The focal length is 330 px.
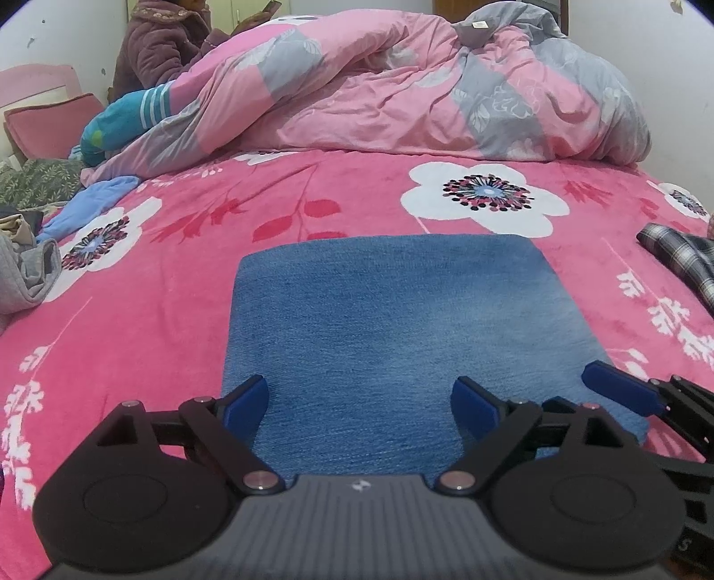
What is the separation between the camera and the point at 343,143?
1.835 feet

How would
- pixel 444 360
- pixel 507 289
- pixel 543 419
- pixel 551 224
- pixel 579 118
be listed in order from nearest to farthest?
pixel 543 419
pixel 444 360
pixel 507 289
pixel 551 224
pixel 579 118

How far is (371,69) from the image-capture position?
65.2cm

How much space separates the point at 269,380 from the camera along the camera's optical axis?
0.157 metres

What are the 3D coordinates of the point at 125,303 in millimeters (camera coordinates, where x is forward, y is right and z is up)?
(274, -234, 3)

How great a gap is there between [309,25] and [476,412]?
0.809 m

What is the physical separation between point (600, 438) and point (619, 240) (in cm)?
38.5

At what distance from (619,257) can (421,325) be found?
293 millimetres

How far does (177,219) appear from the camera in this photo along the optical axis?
1.349 ft

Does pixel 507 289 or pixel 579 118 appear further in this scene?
pixel 579 118

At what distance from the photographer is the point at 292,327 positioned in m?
0.176

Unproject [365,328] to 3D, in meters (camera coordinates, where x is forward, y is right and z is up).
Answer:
(0.176, 0.003, -0.011)

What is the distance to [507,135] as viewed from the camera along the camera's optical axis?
1.656 ft

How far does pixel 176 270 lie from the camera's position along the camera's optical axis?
1.028 ft

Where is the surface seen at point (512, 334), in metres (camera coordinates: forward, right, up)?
(0.180, 0.089, -0.016)

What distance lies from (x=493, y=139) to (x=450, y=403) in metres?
0.544

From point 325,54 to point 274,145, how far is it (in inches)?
8.70

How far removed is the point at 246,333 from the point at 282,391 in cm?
4.5

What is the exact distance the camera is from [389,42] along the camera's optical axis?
2.025 ft

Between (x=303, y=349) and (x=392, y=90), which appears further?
(x=392, y=90)

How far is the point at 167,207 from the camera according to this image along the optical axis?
0.444 m

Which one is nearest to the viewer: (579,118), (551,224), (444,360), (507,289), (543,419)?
(543,419)
